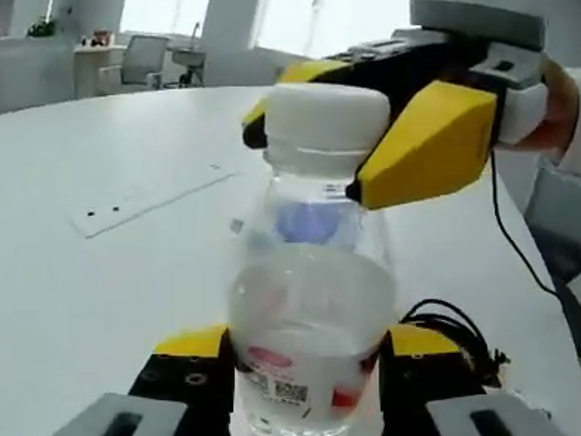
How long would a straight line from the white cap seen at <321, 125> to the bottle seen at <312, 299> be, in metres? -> 0.045 meters
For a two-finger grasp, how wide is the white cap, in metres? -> 0.029 meters
